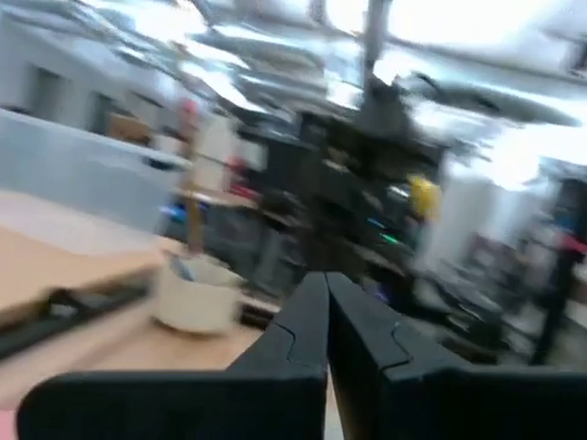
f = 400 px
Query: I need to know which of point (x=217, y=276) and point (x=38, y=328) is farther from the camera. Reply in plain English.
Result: Looking at point (x=217, y=276) and point (x=38, y=328), the one further back is point (x=217, y=276).
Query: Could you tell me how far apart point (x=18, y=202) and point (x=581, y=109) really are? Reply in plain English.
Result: The distance separating point (x=18, y=202) and point (x=581, y=109) is roughly 4811 millimeters.
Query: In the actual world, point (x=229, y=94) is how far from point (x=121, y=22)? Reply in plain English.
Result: The Euclidean distance from point (x=229, y=94) to point (x=121, y=22) measures 1461 millimeters.
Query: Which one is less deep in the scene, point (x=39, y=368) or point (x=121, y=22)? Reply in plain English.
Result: Looking at point (x=39, y=368) and point (x=121, y=22), the camera sits closer to point (x=39, y=368).
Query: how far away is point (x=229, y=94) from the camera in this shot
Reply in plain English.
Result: From the viewpoint of this photo, point (x=229, y=94) is 4536 millimeters away.
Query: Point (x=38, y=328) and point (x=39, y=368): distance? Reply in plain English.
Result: Point (x=39, y=368) lies at a distance from point (x=38, y=328) of about 89 millimeters.
